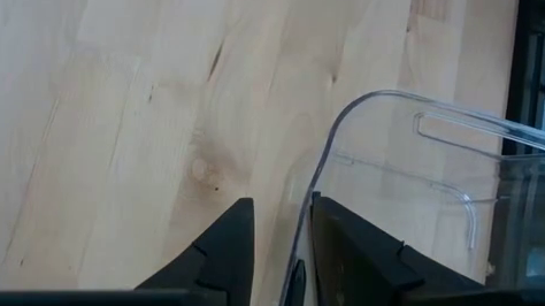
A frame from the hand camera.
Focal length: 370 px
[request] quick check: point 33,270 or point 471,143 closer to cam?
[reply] In this photo, of point 33,270 and point 471,143, the one closer to the camera is point 33,270.
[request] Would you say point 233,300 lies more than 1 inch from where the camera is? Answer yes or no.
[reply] yes
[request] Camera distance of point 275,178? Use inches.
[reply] The distance between the lens and point 275,178 is 10 inches.
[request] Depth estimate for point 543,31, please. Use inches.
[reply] The z-distance from the camera to point 543,31 is 13 inches.
